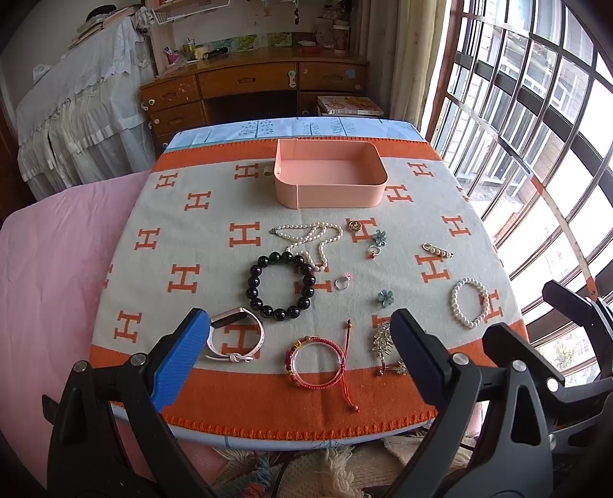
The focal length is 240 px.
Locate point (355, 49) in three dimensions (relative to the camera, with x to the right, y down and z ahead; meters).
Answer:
(0.320, -1.101, 1.003)

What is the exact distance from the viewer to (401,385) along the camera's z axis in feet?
0.686

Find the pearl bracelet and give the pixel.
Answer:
[469,302]

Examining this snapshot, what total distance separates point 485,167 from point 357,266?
69.5 cm

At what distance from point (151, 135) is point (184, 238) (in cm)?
128.7

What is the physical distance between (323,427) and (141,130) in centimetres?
156.1

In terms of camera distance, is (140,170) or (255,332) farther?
(140,170)

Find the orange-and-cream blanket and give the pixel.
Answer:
(191,245)

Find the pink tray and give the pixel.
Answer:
[329, 180]

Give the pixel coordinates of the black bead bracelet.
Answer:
[281,285]

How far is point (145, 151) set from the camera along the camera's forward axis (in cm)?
114.9

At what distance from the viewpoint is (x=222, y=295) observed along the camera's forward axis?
27.8cm

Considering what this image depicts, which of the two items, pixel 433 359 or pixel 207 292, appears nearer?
pixel 433 359

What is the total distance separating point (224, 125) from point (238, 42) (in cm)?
120.2

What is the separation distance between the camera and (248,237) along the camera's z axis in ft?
1.080

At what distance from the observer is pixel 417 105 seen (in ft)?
2.089

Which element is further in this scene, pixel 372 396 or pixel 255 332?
pixel 255 332

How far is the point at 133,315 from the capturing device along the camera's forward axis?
0.835ft

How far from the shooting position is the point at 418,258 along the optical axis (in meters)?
0.305

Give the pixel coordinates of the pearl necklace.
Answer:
(310, 239)

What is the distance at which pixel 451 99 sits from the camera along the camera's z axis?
0.690m

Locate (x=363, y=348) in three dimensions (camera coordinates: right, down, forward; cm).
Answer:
(7.1, 12.0, 23.9)
